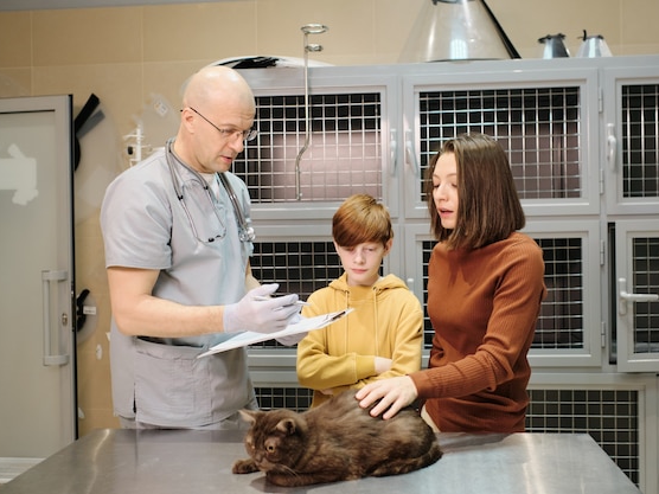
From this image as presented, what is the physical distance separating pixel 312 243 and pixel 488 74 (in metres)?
0.87

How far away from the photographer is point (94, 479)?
57.4 inches

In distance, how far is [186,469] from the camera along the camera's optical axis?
4.91 feet

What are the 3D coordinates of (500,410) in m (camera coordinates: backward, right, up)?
(-1.75, 0.38, -0.36)

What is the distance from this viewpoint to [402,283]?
2298 mm

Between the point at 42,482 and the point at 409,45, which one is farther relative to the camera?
the point at 409,45

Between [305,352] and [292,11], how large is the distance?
5.72 feet

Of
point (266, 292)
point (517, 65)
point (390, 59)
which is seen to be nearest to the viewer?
point (266, 292)

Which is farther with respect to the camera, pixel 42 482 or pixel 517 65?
pixel 517 65

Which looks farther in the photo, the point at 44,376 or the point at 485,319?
the point at 44,376

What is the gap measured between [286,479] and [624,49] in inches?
99.7

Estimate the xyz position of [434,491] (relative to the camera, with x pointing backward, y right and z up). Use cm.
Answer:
(-136, 18, -42)

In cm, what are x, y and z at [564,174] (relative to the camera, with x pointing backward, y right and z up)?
(-285, 85, 26)

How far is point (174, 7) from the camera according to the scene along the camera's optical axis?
3430 mm

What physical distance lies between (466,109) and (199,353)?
4.90ft

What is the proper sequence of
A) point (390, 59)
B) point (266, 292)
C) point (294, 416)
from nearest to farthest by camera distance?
point (294, 416), point (266, 292), point (390, 59)

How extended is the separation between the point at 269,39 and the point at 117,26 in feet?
2.27

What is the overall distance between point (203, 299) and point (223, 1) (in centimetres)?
193

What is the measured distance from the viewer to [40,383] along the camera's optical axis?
3562 mm

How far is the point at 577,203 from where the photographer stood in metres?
2.77

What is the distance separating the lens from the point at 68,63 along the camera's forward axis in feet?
11.5

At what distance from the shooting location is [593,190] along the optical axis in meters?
2.76

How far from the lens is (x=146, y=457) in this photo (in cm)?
158
